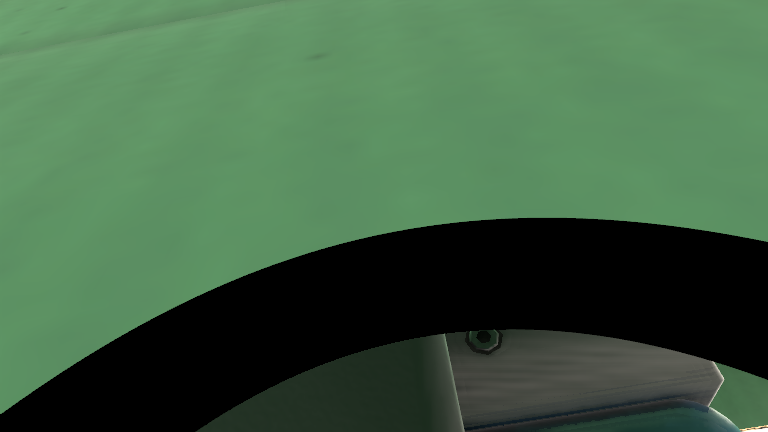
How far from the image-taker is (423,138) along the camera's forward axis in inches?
1.03

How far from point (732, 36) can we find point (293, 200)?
2.7cm

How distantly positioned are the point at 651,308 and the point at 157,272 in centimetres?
1.8

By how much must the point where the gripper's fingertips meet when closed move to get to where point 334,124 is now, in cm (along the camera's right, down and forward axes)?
(1.0, 2.3, -12.6)

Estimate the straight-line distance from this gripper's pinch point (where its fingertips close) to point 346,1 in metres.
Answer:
0.098

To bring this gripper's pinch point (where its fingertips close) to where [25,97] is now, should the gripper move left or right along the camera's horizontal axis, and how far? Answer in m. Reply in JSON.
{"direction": "left", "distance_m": 0.018}

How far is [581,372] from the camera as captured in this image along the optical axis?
2.52 inches

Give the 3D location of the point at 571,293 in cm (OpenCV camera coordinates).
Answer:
(0.7, 0.3, 2.0)

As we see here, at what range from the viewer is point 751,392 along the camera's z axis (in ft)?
0.587

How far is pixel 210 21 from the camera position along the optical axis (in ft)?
0.203

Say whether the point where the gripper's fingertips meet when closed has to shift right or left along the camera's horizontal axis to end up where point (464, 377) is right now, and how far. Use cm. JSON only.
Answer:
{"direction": "right", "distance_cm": 2.3}

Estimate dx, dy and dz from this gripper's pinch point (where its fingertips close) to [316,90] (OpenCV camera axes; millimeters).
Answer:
(9, 20, -120)

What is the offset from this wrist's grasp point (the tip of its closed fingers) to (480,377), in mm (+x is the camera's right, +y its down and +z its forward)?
(25, 48, -90)

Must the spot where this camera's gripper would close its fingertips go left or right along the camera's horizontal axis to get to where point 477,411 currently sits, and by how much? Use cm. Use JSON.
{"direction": "right", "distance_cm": 2.4}

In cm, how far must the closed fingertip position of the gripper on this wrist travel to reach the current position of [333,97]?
12.4

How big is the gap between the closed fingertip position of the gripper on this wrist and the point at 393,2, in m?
0.103

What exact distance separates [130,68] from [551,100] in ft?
0.128
